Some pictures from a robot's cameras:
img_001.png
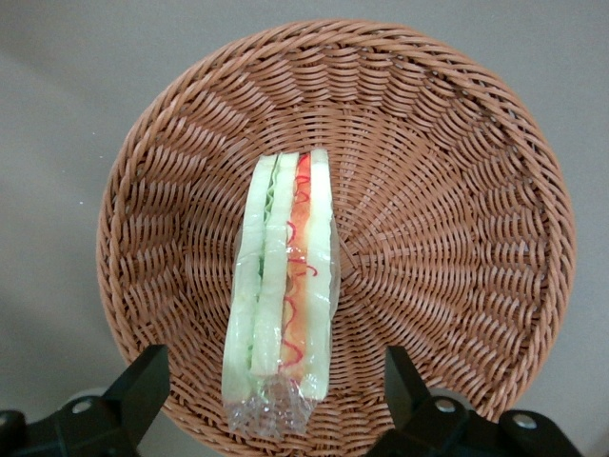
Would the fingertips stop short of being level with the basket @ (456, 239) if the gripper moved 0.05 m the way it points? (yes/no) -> yes
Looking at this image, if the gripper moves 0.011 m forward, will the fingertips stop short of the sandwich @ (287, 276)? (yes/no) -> yes
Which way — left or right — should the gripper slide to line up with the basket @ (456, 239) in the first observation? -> right
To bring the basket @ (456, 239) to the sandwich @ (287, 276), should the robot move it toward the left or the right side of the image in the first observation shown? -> left
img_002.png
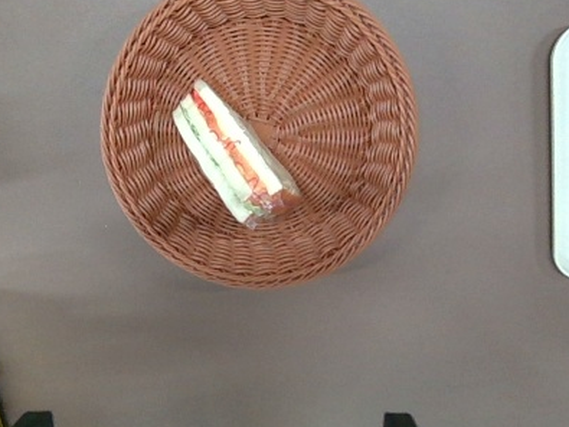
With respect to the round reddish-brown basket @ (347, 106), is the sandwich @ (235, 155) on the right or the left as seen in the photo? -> left
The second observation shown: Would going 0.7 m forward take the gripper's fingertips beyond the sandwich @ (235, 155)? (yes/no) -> yes
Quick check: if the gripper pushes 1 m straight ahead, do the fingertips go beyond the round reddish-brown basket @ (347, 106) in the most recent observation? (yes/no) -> yes
